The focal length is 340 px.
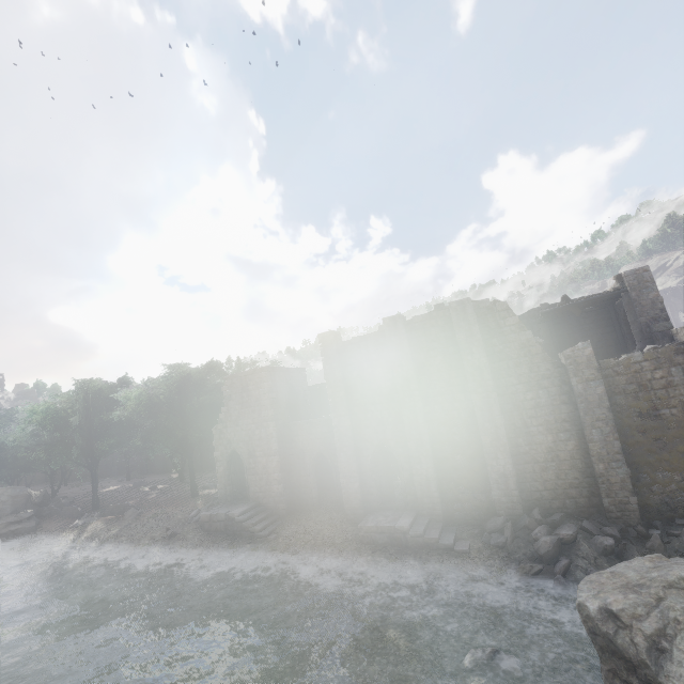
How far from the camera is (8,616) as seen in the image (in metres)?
18.4

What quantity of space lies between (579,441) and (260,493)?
68.3ft

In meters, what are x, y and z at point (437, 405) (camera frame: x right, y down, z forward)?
(5.86, 3.90, 20.95)

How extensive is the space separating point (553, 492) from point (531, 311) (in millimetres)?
14683

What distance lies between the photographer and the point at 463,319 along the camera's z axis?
20375 millimetres

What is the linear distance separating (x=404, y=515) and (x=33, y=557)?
27.2 metres

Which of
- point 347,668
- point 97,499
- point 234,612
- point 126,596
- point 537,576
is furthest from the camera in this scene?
point 97,499

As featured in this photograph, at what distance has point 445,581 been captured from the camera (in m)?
15.9

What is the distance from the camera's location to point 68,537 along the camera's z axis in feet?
89.1

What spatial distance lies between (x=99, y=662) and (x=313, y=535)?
36.4 ft

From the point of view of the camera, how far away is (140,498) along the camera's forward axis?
105 ft

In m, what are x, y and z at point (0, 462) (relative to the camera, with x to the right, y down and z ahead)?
(-34.76, 12.24, 34.81)

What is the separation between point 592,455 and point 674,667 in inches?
393

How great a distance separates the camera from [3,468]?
1378 inches

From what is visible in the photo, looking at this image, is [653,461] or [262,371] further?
[262,371]

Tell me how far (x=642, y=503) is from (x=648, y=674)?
1019 cm

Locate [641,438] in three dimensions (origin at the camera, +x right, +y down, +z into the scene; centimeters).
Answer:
(1464, 472, 1670)

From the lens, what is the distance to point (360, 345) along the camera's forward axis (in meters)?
23.5

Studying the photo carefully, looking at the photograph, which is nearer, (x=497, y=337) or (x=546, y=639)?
(x=546, y=639)

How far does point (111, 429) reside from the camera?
3275cm

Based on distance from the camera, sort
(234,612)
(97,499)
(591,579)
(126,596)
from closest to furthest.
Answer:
(591,579) → (234,612) → (126,596) → (97,499)

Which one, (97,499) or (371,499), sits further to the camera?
(97,499)

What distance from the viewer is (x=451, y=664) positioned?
11750mm
